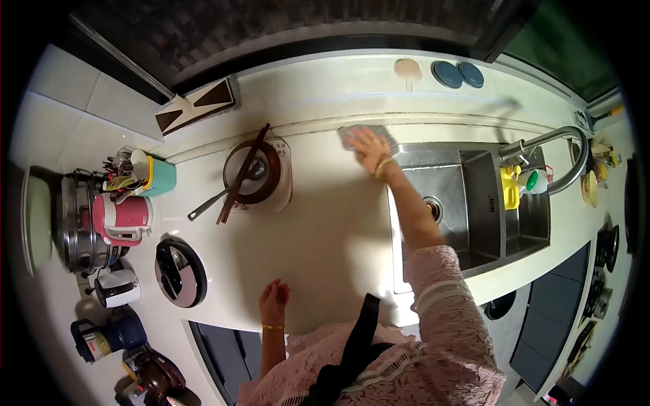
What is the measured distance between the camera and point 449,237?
0.699 m

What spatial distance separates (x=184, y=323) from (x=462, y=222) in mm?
1208

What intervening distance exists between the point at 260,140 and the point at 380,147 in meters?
0.297

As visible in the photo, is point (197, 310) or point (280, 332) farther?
point (197, 310)

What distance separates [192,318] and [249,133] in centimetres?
69.8

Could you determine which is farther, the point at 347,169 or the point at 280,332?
the point at 347,169

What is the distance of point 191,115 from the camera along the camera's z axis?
42.4 cm

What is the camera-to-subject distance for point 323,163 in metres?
0.551

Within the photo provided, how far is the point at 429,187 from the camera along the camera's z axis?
2.415 ft

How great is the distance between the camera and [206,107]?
16.49 inches

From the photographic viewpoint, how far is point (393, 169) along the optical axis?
1.415 ft

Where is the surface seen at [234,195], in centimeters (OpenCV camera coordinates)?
(-20.1, -2.2, 44.3)

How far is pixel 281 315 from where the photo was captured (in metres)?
0.440

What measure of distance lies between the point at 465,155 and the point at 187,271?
41.40 inches

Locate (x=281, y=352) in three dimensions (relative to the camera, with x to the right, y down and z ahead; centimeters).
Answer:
(-9.6, 33.6, 38.1)

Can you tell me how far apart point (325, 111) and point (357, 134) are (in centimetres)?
10.5

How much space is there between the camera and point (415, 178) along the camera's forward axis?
0.738 m

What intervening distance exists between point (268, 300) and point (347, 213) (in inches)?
11.32

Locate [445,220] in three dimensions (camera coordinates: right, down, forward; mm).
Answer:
(489, 62, 727)

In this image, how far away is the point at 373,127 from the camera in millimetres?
536
